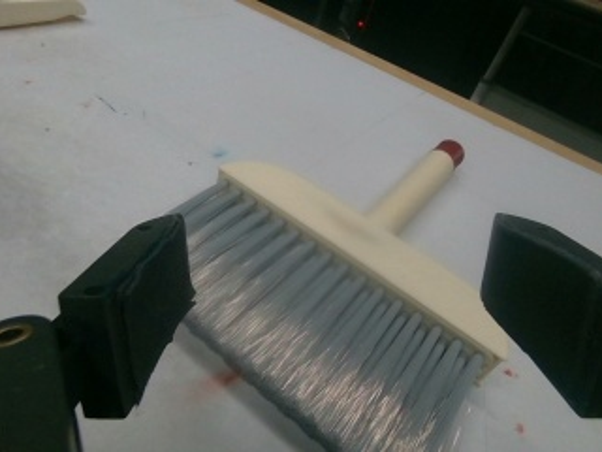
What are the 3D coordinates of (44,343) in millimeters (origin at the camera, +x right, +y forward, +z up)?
(-38, 61, -17)

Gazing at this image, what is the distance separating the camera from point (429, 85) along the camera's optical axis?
1.697 feet

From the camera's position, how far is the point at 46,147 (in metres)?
0.23

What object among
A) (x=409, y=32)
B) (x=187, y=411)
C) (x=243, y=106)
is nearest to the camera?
(x=187, y=411)

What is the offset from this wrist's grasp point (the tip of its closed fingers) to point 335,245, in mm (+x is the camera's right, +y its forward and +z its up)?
(6, 78, -3)

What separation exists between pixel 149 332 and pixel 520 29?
1.71 metres

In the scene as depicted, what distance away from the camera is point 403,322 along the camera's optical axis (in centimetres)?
17.2

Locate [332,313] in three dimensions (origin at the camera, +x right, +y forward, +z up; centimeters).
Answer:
(1.3, 16.8, -3.6)

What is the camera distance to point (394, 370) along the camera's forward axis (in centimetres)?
15.4

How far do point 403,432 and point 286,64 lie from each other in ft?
1.16

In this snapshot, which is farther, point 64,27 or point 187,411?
point 64,27

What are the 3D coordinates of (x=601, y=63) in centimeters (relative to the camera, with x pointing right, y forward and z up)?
(99.7, 133.9, 54.1)

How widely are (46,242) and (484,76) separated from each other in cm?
167.5

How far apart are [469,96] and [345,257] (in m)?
1.68

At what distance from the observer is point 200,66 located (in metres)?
0.35

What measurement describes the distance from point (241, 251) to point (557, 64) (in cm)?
163.8

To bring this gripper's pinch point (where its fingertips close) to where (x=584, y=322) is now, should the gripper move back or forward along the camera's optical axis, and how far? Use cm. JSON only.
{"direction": "back", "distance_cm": 4.1}

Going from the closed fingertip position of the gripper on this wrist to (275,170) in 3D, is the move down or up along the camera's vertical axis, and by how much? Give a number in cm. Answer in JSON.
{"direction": "up", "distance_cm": 3.7}

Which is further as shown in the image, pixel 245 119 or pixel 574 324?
pixel 245 119

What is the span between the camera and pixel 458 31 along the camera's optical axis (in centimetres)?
160.4

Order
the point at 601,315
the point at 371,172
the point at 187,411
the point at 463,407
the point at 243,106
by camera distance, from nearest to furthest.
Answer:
the point at 601,315 < the point at 187,411 < the point at 463,407 < the point at 371,172 < the point at 243,106

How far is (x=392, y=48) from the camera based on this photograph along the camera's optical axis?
1898 millimetres

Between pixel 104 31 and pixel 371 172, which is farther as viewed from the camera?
pixel 104 31

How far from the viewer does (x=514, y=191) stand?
32.4cm

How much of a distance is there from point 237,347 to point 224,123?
0.19 metres

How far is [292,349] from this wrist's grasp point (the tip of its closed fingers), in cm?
5.8

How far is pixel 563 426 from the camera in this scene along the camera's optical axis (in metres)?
0.18
